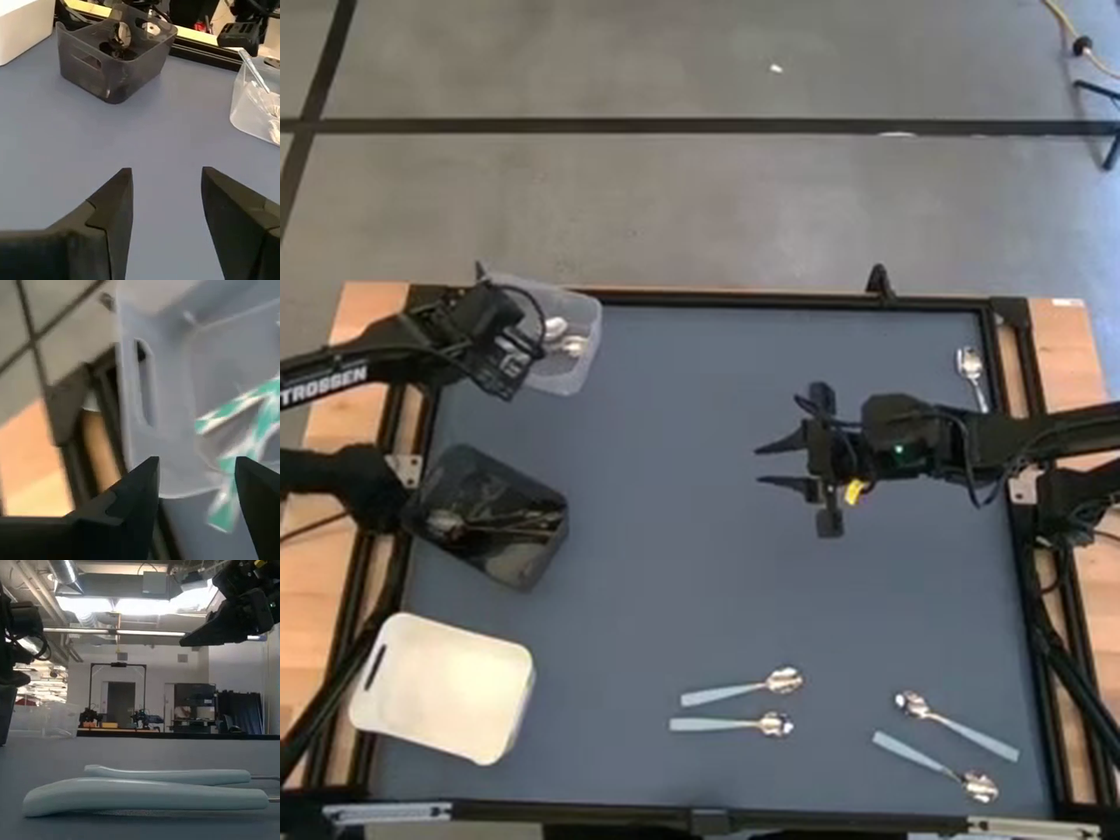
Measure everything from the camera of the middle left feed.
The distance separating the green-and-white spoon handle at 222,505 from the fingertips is 8.8cm.
